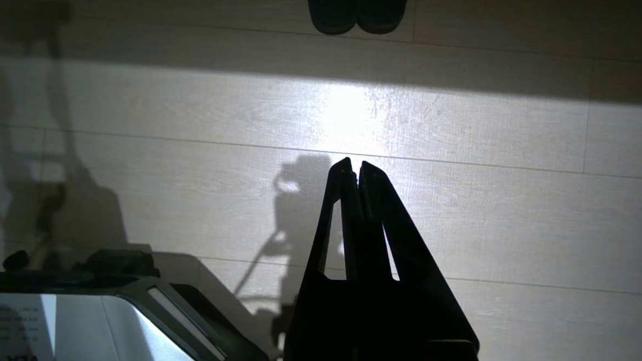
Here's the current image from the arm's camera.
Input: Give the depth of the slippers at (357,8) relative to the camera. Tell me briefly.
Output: The distance between the lens and the slippers at (357,8) is 0.573 m.
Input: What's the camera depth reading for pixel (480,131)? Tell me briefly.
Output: In this image, the depth of pixel (480,131) is roughly 0.588 m.
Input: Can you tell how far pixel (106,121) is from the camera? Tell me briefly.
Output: Along the camera's viewing axis, pixel (106,121) is 0.610 m out.
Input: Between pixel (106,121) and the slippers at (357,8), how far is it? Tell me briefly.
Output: Pixel (106,121) lies at a distance from the slippers at (357,8) of about 0.467 m.
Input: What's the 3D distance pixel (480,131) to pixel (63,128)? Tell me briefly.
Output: Measured in 3D, the distance from pixel (480,131) to pixel (63,128) is 0.718 m.
